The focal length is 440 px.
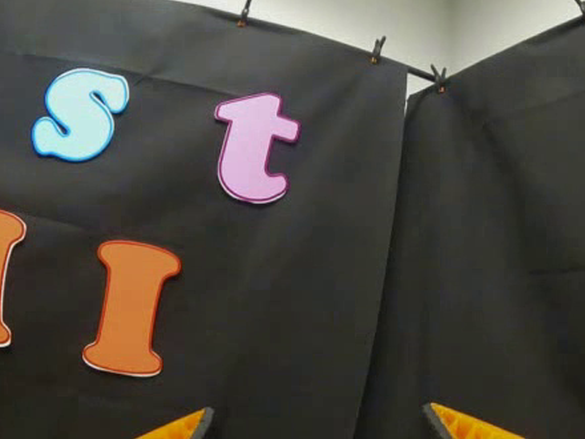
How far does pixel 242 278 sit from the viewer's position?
0.792 metres

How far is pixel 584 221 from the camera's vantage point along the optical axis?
0.542 metres

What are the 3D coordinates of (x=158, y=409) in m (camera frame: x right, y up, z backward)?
(-0.256, -0.401, -0.693)

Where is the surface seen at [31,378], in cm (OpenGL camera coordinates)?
(-49.3, -33.2, -62.5)

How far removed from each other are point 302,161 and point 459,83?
482mm

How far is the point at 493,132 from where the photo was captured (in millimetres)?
792

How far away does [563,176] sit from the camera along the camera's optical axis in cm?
60.3

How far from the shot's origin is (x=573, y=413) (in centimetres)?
44.5

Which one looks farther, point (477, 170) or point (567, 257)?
point (477, 170)

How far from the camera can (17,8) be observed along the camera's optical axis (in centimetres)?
75.5

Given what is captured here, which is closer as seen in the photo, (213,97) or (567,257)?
(567,257)

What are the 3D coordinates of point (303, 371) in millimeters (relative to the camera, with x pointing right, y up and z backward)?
(20, -338, -778)

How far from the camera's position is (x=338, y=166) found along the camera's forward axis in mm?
901

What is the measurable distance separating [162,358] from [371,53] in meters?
0.963

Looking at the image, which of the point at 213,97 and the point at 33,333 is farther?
the point at 213,97

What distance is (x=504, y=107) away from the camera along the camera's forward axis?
0.784 meters

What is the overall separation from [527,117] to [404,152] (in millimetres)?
347

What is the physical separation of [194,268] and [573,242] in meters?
0.659

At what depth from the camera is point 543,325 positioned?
1.825ft

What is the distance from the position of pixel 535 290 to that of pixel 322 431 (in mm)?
517

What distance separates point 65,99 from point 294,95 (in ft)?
1.658
